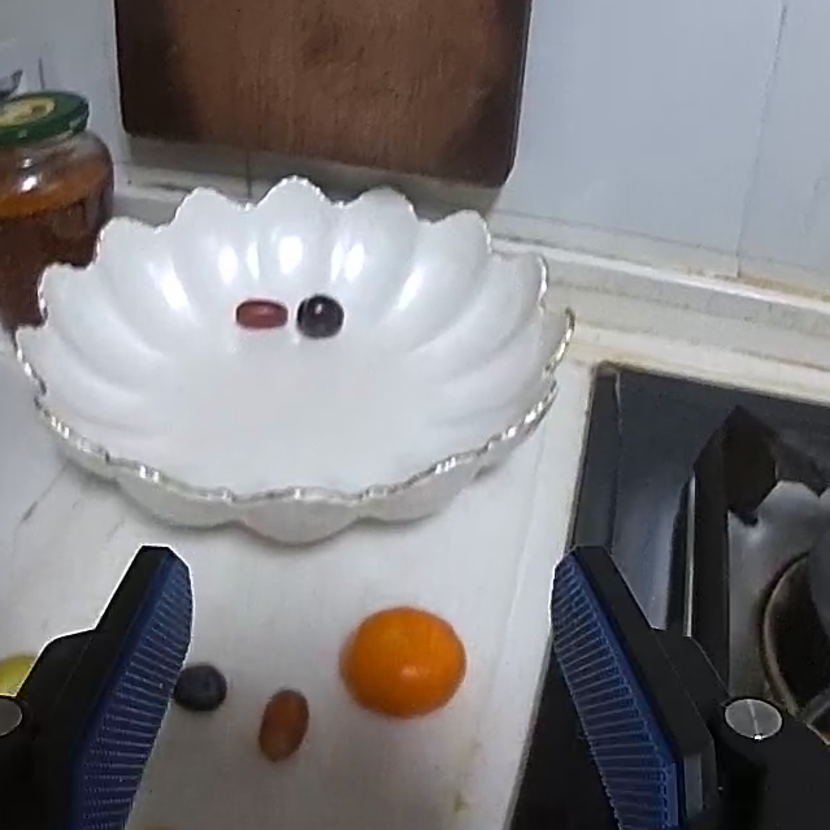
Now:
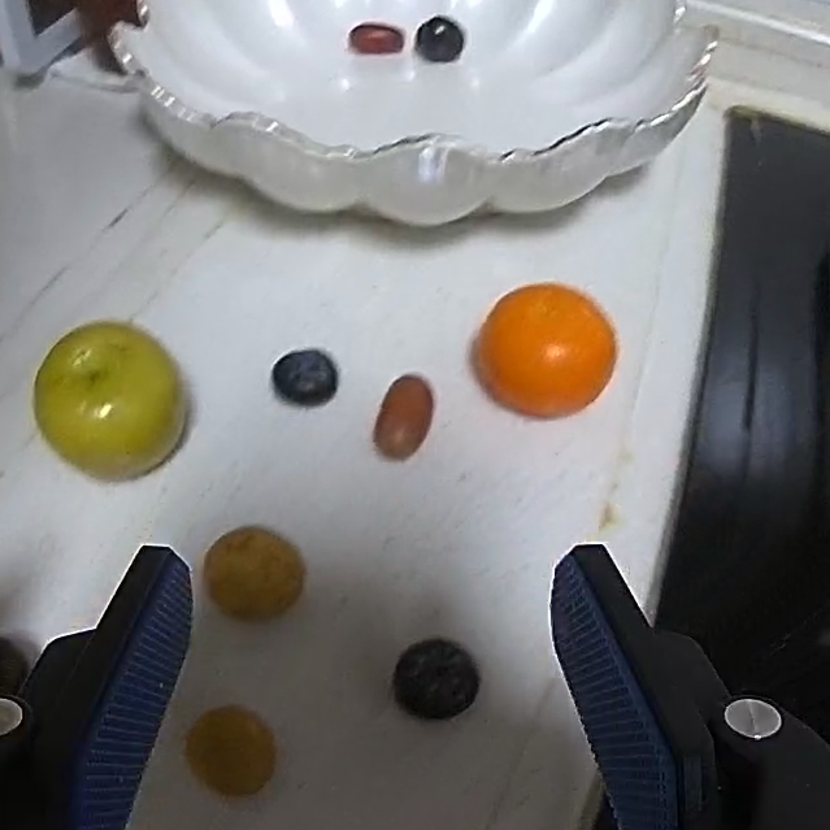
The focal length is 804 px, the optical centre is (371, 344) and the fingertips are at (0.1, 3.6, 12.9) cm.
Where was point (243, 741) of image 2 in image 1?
out of view
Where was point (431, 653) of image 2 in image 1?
out of view
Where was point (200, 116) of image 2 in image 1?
[93, 448]
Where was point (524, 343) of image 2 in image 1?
[382, 664]
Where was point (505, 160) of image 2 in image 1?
[364, 498]
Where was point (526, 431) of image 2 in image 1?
[389, 730]
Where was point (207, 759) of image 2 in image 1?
out of view
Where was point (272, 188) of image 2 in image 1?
[159, 511]
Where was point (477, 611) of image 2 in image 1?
out of view
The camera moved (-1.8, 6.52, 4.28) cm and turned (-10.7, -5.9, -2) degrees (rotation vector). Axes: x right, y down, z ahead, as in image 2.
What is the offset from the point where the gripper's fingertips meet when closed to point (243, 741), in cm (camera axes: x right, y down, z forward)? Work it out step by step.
Same point in image 1: out of view, so can't triangulate
Depth ~ 17.6 cm
Right of the camera ~ -3.1 cm
Down from the camera ~ 9.6 cm
From the fingertips = (right, down, depth) - fingertips = (-3.1, 9.6, 17.6) - (0.1, 3.6, 12.9) = (-3.2, 6.0, 4.7) cm
Is that point where the fingertips would close? no
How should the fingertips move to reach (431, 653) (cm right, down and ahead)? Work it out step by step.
Same point in image 1: out of view, so can't triangulate
Depth ~ 19.5 cm
Right of the camera ~ 1.6 cm
Down from the camera ~ 7.9 cm
From the fingertips = (right, down, depth) - fingertips = (1.6, 7.9, 19.5) - (0.1, 3.6, 12.9) = (1.5, 4.3, 6.6) cm
Is that point where the fingertips would close? no
